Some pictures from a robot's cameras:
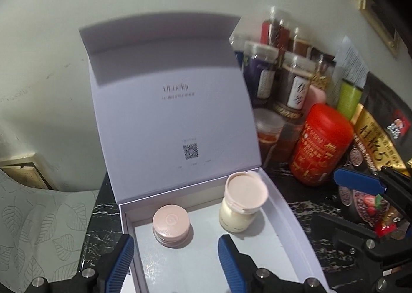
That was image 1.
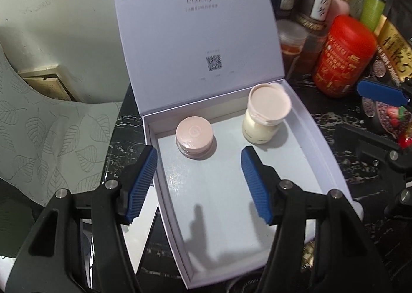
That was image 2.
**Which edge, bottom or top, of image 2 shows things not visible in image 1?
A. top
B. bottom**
B.

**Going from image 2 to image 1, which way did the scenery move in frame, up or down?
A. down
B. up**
A.

